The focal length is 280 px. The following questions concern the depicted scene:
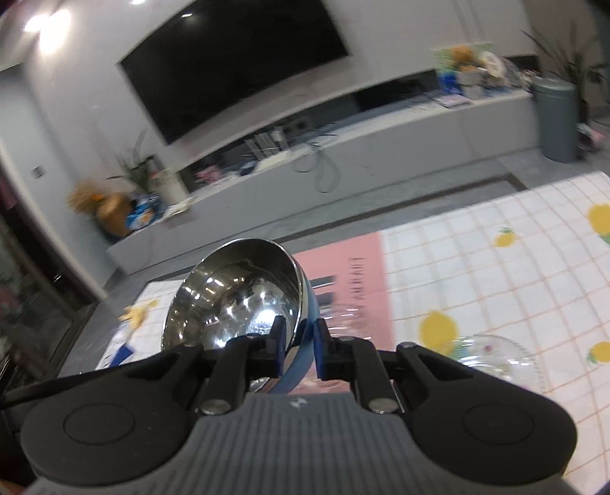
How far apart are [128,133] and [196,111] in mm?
629

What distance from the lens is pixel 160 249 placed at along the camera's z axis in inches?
73.93

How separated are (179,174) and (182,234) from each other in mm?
414

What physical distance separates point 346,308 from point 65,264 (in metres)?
2.47

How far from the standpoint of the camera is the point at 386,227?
1.12m

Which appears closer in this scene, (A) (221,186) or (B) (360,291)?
(B) (360,291)

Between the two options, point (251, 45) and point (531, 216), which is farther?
point (251, 45)

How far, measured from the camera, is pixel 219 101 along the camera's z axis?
133.6cm

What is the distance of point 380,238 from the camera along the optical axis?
47.0 cm

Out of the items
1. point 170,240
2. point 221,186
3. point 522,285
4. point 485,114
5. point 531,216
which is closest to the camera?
point 522,285

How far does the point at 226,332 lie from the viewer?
0.625ft

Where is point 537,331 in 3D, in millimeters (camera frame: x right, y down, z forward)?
(264, 83, 228)

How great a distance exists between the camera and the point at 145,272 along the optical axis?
1.99 m

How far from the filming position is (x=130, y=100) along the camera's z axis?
141.0 centimetres

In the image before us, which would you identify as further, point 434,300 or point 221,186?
point 221,186

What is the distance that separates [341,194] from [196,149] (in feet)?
3.12

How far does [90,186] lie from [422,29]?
98.34 inches

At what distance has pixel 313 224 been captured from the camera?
54.68 inches

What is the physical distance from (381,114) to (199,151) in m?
1.11

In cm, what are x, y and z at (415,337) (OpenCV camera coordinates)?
(13.5, 9.4, 30.8)

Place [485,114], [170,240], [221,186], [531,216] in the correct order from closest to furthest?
[531,216], [485,114], [221,186], [170,240]

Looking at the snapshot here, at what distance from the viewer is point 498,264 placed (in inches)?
12.57

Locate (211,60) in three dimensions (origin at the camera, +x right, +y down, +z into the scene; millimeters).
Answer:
(-463, -1026, 1178)
